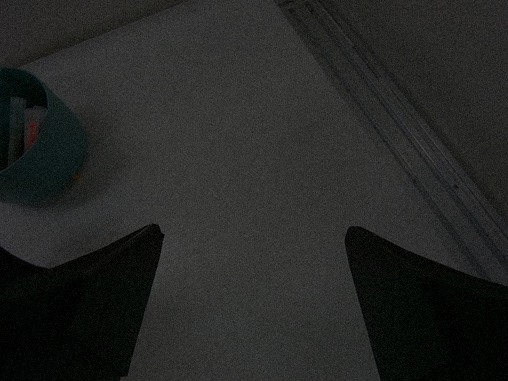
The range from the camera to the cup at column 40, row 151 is 33.0 cm.
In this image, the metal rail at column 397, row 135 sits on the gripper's right.
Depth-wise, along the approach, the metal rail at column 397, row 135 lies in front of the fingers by 24.9 cm.
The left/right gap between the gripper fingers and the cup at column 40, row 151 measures 22.7 cm to the left.
